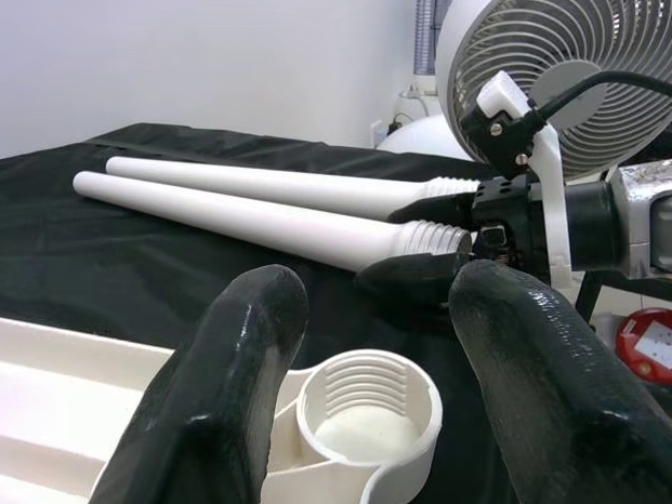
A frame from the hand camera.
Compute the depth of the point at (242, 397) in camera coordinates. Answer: about 60 mm
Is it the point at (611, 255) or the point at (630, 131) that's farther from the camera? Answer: the point at (630, 131)
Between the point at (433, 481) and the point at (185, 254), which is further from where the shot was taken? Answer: the point at (185, 254)
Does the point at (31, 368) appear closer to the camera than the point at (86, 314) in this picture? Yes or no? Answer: yes
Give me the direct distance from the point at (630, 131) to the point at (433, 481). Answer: about 338 mm
